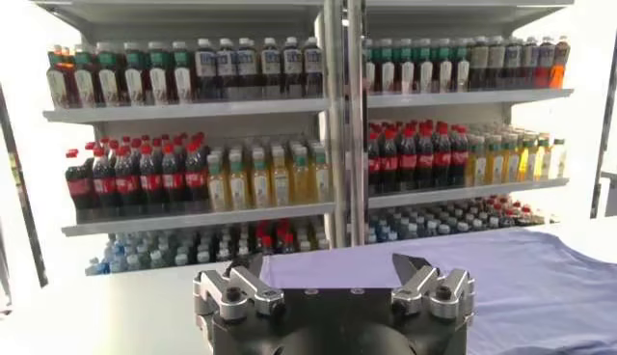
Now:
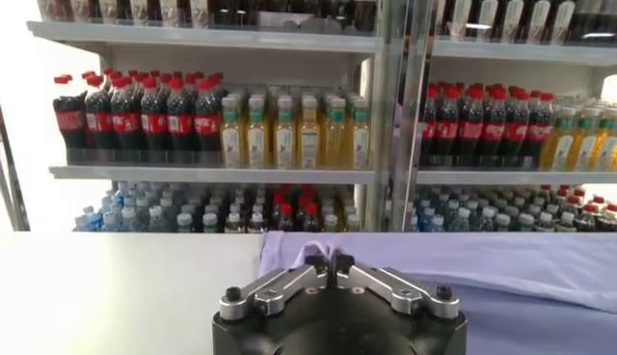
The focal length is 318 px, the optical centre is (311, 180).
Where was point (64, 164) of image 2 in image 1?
[74, 224]
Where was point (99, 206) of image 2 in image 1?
[102, 257]
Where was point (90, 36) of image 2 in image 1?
[94, 117]
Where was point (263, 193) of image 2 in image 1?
[246, 229]
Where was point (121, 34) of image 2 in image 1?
[121, 113]
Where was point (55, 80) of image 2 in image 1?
[66, 155]
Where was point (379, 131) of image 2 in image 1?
[338, 168]
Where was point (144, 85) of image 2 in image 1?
[141, 151]
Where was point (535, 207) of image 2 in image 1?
[470, 216]
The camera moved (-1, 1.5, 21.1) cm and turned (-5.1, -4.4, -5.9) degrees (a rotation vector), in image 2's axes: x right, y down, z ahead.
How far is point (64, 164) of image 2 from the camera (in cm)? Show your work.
Same point in image 1: (74, 224)
Lens distortion: small
Without the rotation = (74, 224) rotated by (5.1, 4.4, 5.9) degrees = (109, 172)
Disparity in x = 109 − 64 = 45 px
Pixels from centre = 109 − 311 = -202 px
Depth = (focal length × move right − pixels from centre × move ahead) / disparity = (318 × (-1) − (-202) × 21.1) / 45 = (-318 − (-4262.2)) / 45 = 3944.2 / 45 = 87.6 cm
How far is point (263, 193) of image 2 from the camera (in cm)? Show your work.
Same point in image 1: (246, 229)
Lens distortion: small
Without the rotation = (246, 229) rotated by (5.1, 4.4, 5.9) degrees = (268, 194)
Disparity in x = 268 − 263 = 5 px, too small to triangulate
Estimated depth ≈ 110.4 cm
